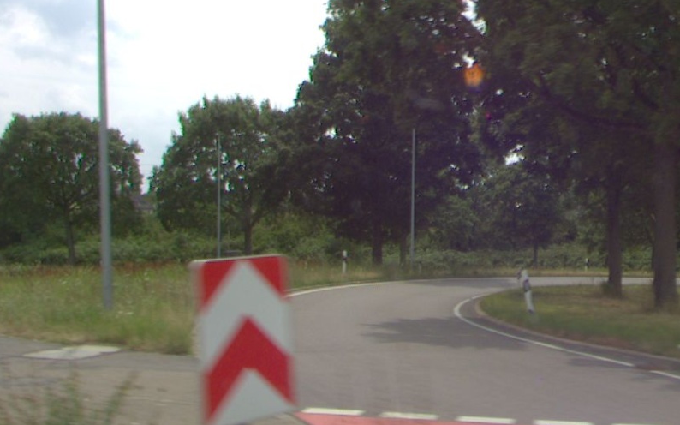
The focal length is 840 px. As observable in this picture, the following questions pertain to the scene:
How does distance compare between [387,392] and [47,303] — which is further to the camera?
[47,303]

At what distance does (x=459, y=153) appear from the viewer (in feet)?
151

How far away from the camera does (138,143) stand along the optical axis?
6337cm

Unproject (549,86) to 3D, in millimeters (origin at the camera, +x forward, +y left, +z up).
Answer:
(23681, -6003, 3488)

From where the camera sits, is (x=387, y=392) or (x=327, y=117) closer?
(x=387, y=392)

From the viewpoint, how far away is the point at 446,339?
15.0 meters

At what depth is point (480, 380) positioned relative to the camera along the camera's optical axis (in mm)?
10093

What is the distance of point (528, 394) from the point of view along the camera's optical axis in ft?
29.8

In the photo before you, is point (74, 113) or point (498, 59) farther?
point (74, 113)

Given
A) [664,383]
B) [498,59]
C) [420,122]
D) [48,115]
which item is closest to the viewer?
[664,383]

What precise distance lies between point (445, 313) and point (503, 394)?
13.1m

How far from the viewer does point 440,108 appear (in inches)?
773

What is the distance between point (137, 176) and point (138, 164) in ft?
6.95

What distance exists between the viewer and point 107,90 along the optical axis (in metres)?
15.8

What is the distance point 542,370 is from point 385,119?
1334 inches

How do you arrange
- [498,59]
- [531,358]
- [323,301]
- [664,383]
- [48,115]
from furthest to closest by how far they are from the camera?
[48,115] → [323,301] → [498,59] → [531,358] → [664,383]

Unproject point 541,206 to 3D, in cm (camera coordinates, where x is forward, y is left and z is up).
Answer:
(6839, -1675, 52)

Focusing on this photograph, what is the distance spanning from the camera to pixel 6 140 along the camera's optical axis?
59.8m

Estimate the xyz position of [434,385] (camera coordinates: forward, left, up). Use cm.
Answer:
(960, -109, -191)

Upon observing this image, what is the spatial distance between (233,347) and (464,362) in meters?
8.00

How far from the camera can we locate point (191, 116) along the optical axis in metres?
66.6

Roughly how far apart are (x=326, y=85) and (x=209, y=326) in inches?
1717

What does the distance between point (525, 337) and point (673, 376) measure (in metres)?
5.11
